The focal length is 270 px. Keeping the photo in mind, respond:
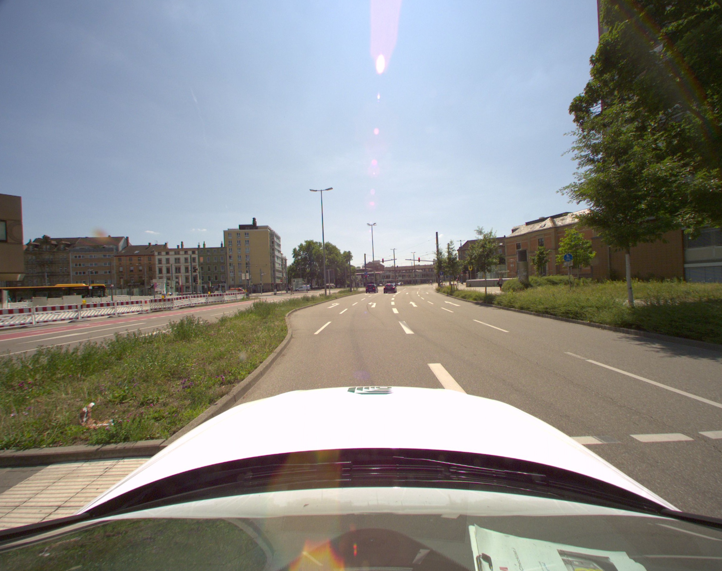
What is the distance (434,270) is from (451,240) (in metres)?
12.4

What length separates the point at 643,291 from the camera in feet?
52.7

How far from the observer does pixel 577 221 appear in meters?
9.48

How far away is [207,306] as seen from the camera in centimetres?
2646

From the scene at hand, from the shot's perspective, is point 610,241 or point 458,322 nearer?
point 610,241

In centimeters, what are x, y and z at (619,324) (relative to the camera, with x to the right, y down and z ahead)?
(756, 121, 805)

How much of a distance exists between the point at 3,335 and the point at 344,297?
23.9m

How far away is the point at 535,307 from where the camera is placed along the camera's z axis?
39.3 ft

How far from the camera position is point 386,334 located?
8.21 m

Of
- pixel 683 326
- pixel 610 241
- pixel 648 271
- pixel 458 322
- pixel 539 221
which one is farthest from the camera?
pixel 539 221

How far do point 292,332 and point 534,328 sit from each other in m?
7.87

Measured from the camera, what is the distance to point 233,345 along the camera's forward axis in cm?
654

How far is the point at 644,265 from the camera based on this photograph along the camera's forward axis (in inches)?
911

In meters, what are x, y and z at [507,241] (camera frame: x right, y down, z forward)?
(34.36, -10.02, 65.43)

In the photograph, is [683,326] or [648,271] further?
[648,271]

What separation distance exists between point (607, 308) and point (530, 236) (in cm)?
5777

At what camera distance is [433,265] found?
44.1 meters

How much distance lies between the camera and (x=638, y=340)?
6.74 m

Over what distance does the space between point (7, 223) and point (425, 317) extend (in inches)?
992

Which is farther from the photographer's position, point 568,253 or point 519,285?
point 519,285

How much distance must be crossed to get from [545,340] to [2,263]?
27912 millimetres

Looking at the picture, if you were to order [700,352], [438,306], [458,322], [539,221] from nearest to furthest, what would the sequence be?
1. [700,352]
2. [458,322]
3. [438,306]
4. [539,221]

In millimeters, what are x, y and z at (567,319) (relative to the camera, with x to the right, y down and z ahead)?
(7458, 1305, 10012)
